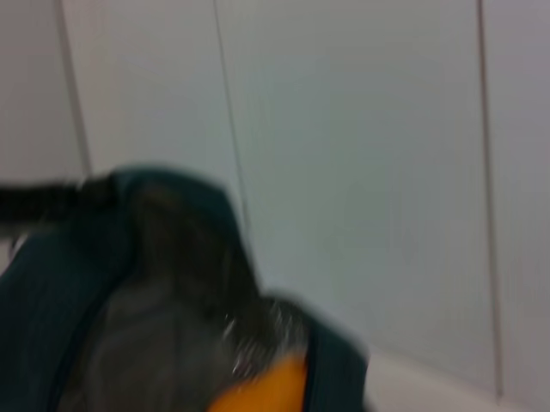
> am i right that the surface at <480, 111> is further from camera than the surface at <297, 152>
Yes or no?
No.
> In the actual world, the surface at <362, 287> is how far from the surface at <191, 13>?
It's about 41 centimeters.
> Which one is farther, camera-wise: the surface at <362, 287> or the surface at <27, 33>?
The surface at <27, 33> is farther.
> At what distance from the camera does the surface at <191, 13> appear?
Roughly 67 centimeters from the viewpoint.
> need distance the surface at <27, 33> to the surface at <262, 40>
77 centimeters
